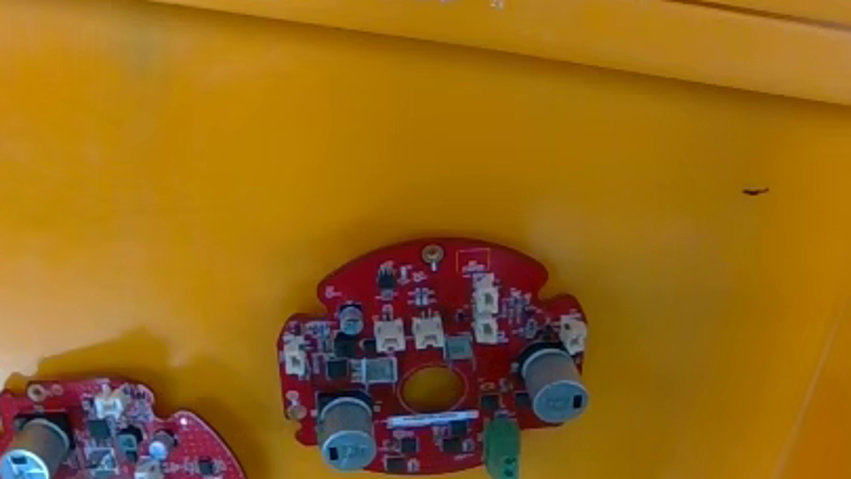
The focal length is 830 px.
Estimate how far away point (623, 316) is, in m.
0.26
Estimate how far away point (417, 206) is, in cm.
24.4
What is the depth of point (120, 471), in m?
0.26
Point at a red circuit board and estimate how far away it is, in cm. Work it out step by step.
Position in the image: (410, 309)
Edge pixels: (278, 356), (583, 356)
Apparent size = 583 - 278 = 305 px
Real size ~ 9.2 cm
Distance = focal length * real size / apparent size = 830 * 9.2 / 305 = 25.0 cm
